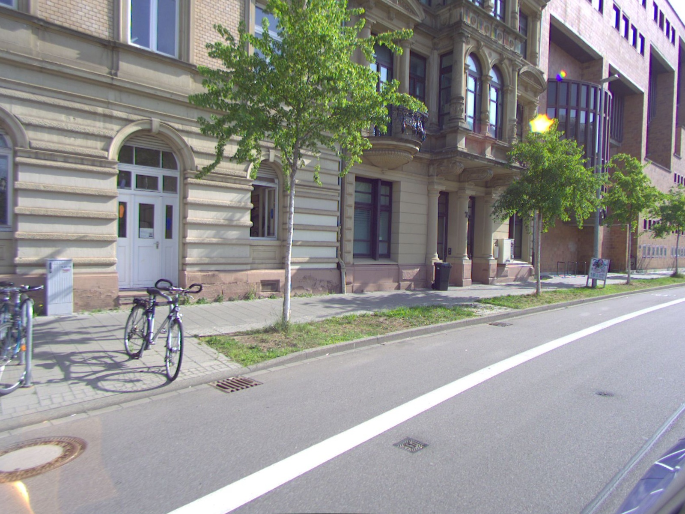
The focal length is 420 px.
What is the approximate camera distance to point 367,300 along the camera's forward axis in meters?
11.3

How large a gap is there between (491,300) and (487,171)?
17.8 ft

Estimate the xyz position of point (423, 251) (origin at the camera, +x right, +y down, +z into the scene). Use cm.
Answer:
(282, -18, 1499)

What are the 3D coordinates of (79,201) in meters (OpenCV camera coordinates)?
(-5.20, -1.07, 8.21)

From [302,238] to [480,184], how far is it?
8837 mm

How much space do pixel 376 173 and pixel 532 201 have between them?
5.56 metres

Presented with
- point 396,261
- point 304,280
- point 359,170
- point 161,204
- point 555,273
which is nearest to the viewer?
point 161,204

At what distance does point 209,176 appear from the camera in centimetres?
994

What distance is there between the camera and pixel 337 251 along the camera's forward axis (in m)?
12.7

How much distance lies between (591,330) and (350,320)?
491cm

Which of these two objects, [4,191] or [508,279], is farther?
[508,279]

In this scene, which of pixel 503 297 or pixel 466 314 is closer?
pixel 466 314

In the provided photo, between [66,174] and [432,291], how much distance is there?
414 inches

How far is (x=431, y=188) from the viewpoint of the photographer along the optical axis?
15.0 m

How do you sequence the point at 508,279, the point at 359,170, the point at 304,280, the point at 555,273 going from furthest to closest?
the point at 555,273 > the point at 508,279 > the point at 359,170 > the point at 304,280

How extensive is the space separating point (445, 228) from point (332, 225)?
235 inches

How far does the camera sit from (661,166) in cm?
3472

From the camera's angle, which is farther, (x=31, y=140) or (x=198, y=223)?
(x=198, y=223)

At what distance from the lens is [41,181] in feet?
25.4

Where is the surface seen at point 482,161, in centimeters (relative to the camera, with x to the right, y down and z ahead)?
(495, -326, 1520)

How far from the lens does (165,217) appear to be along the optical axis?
11436mm

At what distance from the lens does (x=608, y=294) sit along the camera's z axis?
15805 mm

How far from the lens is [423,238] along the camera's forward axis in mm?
15013
